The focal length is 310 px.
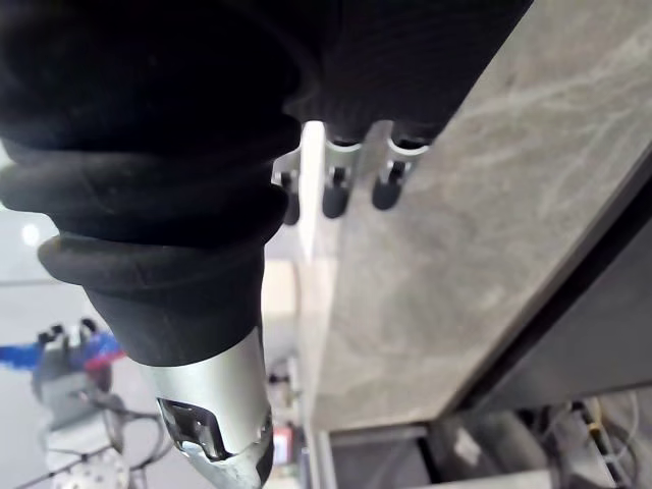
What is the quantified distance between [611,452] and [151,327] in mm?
837

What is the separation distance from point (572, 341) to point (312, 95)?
0.923ft

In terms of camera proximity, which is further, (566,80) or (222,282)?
(566,80)

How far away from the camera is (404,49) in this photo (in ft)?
0.20

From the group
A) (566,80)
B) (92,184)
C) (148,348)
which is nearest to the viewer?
(92,184)

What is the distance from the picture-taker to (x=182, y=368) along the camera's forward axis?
78mm

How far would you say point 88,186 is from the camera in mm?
50

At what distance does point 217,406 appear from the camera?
0.289 feet

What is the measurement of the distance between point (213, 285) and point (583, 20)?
13.2 cm

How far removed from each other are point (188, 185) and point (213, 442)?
80mm

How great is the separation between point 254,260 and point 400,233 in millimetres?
87

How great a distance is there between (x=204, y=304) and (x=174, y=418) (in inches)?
1.69

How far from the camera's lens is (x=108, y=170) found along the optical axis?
0.161 feet

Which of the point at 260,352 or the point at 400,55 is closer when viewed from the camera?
the point at 400,55

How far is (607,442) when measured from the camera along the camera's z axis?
0.56m

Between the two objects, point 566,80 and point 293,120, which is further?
point 566,80

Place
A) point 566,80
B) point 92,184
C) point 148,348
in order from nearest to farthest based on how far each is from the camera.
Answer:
point 92,184 < point 148,348 < point 566,80

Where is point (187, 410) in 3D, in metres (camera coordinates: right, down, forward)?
(-0.037, 0.043, 0.086)

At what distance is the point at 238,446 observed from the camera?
9.8 centimetres

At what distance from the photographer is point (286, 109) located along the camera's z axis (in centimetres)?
6.6

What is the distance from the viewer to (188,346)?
0.07m

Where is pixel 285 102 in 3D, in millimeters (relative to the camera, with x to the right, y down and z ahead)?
(-7, -32, 63)

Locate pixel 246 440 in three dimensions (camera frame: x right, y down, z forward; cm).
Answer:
(-2.4, 6.0, 10.0)
